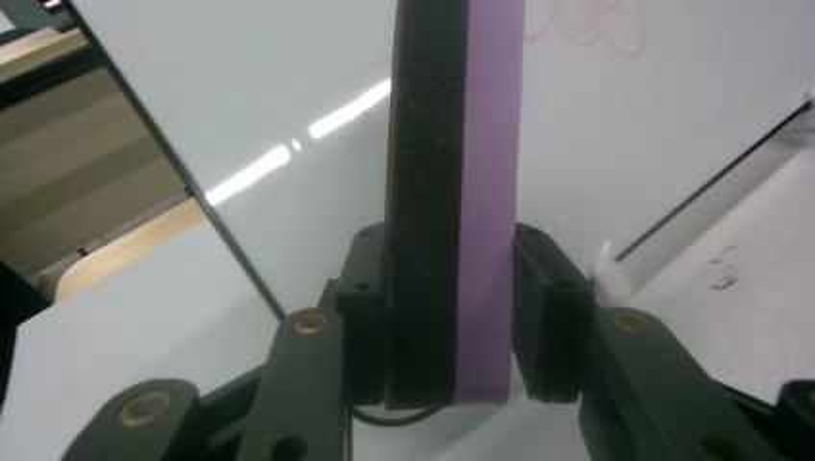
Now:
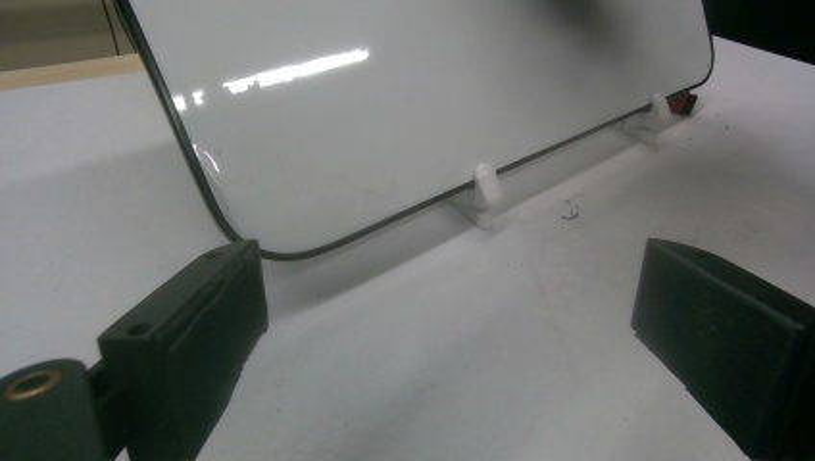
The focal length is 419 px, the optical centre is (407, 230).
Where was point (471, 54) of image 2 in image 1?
[561, 137]
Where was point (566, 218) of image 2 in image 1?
[718, 286]
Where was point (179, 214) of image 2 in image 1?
hidden
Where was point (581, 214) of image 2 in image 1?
[739, 277]
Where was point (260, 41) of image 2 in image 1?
[339, 213]
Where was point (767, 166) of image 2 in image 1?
out of view
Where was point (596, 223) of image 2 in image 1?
[765, 288]
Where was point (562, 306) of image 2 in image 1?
hidden
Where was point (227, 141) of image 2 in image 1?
hidden
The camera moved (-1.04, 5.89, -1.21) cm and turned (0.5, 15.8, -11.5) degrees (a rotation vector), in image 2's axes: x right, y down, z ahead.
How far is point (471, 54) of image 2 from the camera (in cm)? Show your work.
Match in image 1: (561, 137)
Lens distortion: small
Corrected for the turn = (561, 137) rotated by (-0.5, -15.8, 11.5) degrees = (453, 166)
Parallax in y = 166 − 54 = 112 px
Pixels from centre = 166 − 230 = -64 px
Depth = (focal length × move down − pixels from centre × move ahead) ÷ parallax = (419 × 5.89 − (-64) × (-1.21)) ÷ 112 = (2467.91 − 77.44) ÷ 112 = 2390.47 ÷ 112 = 21.3 cm
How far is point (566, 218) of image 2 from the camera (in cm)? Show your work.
Match in image 1: (718, 286)
Lens distortion: small
Corrected for the turn = (718, 286) rotated by (-0.5, -15.8, 11.5) degrees = (553, 324)
Parallax in y = 324 − 218 = 106 px
Pixels from centre = 324 − 230 = 94 px
Depth = (focal length × move down − pixels from centre × move ahead) ÷ parallax = (419 × 5.89 − 94 × (-1.21)) ÷ 106 = (2467.91 − (-113.74)) ÷ 106 = 2581.65 ÷ 106 = 24.4 cm
